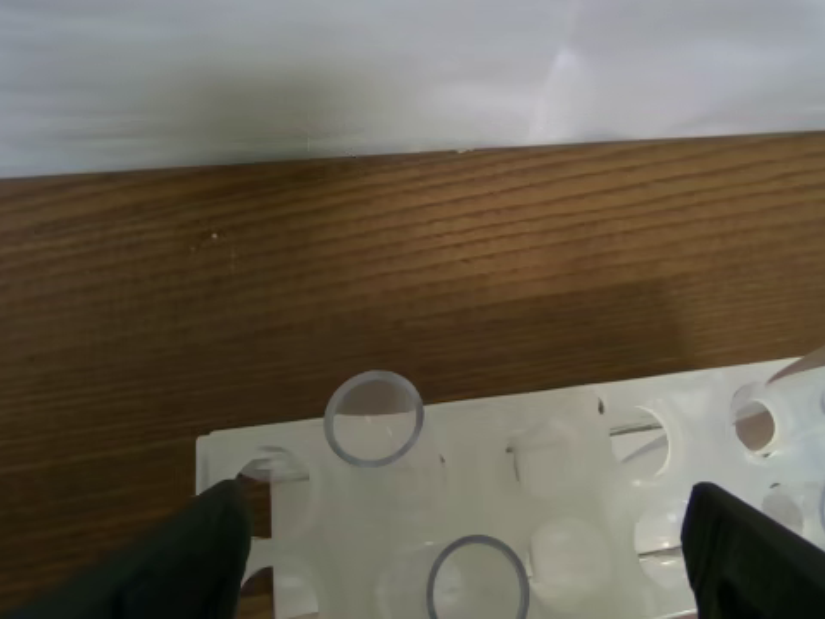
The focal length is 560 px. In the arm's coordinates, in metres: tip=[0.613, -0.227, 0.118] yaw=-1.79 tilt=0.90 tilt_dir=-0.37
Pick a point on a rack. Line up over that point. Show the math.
Rack: pixel (614, 473)
Spot straight below the gripper: (449, 524)
Offset right in the image ≈ 0.037 m
Offset up in the image ≈ 0.012 m
Image right, in the arm's axes = (cos(yaw), sin(yaw)) = (cos(-1.79), sin(-1.79)) = (-0.217, -0.976)
Image up, in the arm's axes = (-sin(yaw), cos(yaw)) = (0.976, -0.217)
Move = offset right × image right + offset up × image up = 0.037 × (-0.217, -0.976) + 0.012 × (0.976, -0.217) = (0.004, -0.039) m
Target = tip + move = (0.613, -0.227) + (0.004, -0.039) = (0.617, -0.266) m
Length of the move = √(0.004² + (-0.039)²) = 0.039 m
Lined up before moving (within 0.02 m)? 0.039 ≥ 0.02, so no
